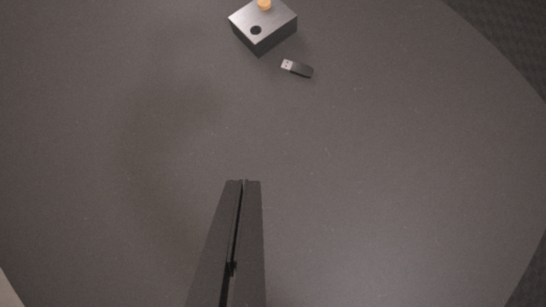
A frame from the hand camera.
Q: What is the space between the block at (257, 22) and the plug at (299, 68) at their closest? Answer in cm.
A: 2.3 cm
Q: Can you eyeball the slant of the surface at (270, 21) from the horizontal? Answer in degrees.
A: 0°
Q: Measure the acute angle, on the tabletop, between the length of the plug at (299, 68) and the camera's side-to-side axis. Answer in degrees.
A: 21°
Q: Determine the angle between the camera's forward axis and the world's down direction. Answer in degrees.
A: 8°
